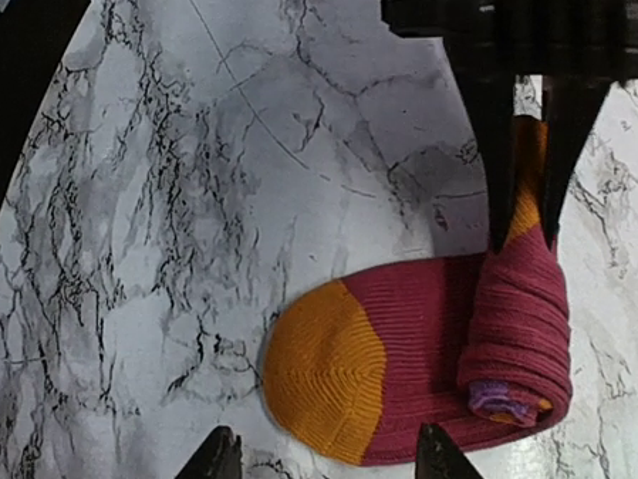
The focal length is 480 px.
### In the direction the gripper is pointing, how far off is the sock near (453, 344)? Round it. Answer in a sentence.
The remaining forward travel before the fingers are even with the sock near (453, 344) is 6 cm.

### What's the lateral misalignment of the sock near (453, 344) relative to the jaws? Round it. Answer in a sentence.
I need to move sideways to line up with the sock near (453, 344), and the move is 4 cm to the right.

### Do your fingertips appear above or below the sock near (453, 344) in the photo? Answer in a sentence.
In the photo, the fingertips are below the sock near (453, 344).

